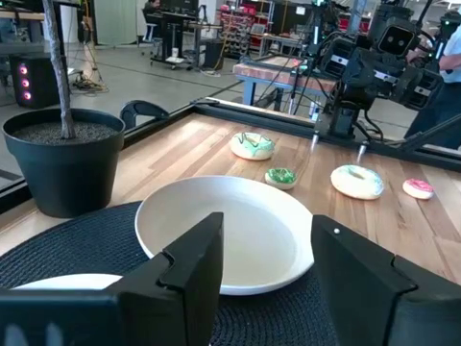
For the fingertips to be even with the white plate seen at [268, 259], the arm must advance 18.1 cm.
Going by the hand-eye camera, the hand must shift toward the white plate seen at [268, 259] down.
